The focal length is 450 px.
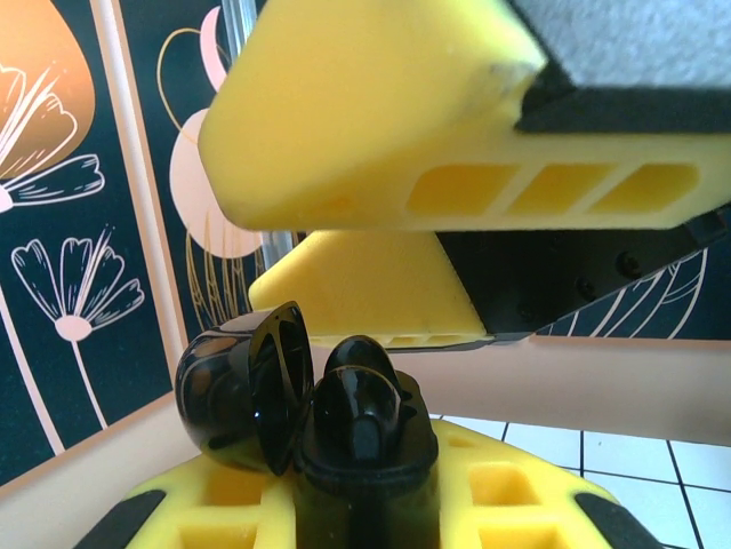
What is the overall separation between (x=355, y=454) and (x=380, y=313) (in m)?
0.06

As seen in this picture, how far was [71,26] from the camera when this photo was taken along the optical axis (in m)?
0.54

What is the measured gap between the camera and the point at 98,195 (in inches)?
22.21

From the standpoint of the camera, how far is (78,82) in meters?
0.54

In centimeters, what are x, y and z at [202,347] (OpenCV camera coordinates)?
(-2.5, 1.1, 7.0)

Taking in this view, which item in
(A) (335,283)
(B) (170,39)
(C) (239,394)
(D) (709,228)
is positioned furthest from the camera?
(B) (170,39)

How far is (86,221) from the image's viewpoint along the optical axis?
550 mm

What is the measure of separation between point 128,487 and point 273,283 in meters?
0.61

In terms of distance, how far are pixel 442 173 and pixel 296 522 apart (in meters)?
0.05

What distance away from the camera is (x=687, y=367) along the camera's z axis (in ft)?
2.02

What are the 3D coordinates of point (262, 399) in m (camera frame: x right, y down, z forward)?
(-0.014, 0.017, 0.063)

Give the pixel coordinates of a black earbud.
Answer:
[356,383]

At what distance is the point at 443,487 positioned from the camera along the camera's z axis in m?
0.06

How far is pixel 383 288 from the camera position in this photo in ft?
0.41

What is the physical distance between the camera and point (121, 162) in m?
0.59

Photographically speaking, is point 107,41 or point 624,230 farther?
point 107,41

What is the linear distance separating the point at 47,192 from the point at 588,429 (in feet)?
2.63

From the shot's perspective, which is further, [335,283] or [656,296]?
[656,296]
